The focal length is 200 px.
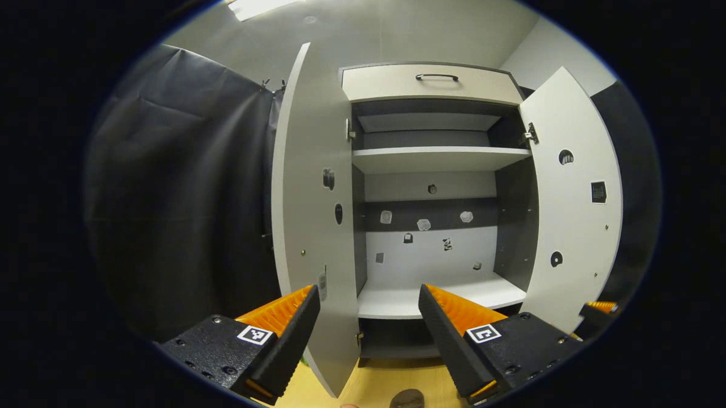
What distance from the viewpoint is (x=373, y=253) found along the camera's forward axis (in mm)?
666

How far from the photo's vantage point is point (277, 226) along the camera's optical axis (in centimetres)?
17.2

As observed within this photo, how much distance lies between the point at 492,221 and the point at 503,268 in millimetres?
202

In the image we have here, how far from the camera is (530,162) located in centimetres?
35.1

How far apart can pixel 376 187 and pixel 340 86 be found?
0.405 meters

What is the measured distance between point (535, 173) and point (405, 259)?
51.8 cm

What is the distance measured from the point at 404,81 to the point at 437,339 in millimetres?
540

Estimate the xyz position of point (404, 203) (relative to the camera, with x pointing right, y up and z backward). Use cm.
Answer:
(14.1, 0.1, -65.6)

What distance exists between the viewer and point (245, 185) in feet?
2.097

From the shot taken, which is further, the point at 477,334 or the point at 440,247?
the point at 440,247

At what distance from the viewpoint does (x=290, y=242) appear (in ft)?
0.594

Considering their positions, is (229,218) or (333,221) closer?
(333,221)

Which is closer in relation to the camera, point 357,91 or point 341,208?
point 341,208

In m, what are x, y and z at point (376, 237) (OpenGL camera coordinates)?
(0.047, -0.134, -0.666)

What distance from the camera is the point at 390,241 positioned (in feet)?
2.163

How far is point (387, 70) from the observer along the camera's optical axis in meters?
0.397

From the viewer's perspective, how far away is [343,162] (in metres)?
0.364

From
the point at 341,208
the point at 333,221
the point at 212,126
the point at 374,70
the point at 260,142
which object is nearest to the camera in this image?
the point at 333,221

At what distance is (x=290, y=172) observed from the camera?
18.6cm

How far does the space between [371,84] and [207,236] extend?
68.7cm

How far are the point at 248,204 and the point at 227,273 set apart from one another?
0.302 m

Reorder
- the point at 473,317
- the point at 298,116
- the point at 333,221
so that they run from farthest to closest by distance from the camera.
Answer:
the point at 333,221 → the point at 298,116 → the point at 473,317

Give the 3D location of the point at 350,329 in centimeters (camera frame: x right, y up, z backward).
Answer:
(-3.0, -30.7, -33.9)
